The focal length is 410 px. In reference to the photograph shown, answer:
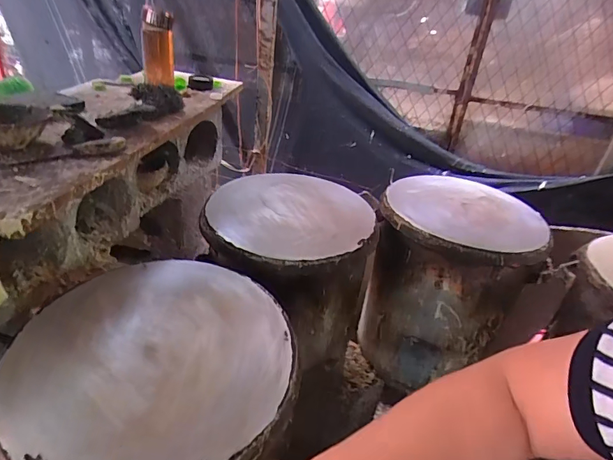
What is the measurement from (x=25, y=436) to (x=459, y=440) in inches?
17.39

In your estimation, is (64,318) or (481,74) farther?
(481,74)

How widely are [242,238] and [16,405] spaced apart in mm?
432

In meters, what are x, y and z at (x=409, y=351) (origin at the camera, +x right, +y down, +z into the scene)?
(0.257, 0.304, 1.040)

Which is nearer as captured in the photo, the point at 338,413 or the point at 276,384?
the point at 276,384

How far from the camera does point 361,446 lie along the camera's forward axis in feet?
1.056

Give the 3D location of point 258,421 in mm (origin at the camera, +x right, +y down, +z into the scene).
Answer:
(-57, 227, 489)

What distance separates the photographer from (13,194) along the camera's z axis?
54.5 centimetres

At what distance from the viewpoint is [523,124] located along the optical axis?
1.636 m

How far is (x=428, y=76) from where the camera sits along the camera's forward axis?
164.5cm

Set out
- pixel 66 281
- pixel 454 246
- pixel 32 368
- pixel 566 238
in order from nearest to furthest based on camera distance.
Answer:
pixel 32 368 < pixel 66 281 < pixel 454 246 < pixel 566 238

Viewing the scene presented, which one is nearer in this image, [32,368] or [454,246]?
[32,368]

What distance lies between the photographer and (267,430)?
48.6cm

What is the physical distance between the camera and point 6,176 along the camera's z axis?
586mm

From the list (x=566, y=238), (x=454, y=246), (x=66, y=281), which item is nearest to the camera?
(x=66, y=281)

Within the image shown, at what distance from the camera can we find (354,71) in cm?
158.2

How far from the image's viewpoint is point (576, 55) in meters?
1.493

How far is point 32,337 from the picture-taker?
0.544 m

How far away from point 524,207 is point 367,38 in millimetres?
916

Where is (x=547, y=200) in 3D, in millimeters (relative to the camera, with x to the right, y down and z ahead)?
(896, -113, 1551)

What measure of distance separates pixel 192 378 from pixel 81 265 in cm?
39.1

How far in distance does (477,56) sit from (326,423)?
4.459ft

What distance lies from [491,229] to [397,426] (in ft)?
2.314
